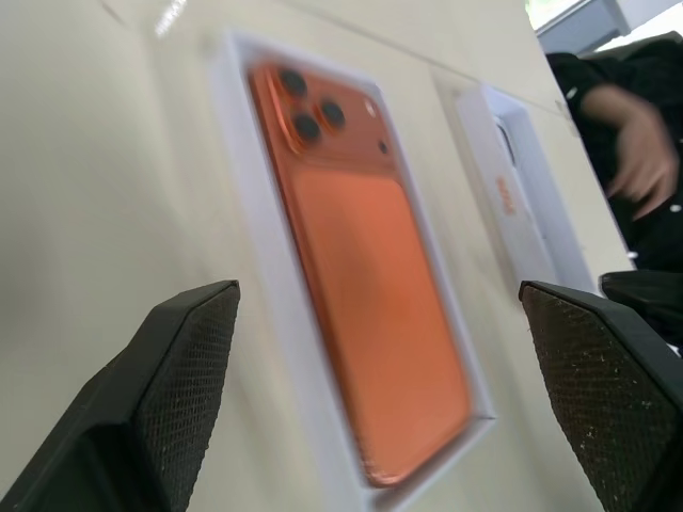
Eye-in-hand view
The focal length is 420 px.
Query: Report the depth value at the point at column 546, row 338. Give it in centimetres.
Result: 9.0 centimetres.
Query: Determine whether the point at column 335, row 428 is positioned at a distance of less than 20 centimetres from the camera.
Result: Yes.
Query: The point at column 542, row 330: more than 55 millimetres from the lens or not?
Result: Yes.
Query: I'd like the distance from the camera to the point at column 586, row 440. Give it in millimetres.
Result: 75 millimetres.
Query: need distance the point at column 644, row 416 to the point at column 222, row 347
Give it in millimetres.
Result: 76 millimetres.
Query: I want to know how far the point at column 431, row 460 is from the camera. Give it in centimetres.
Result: 14.6 centimetres.
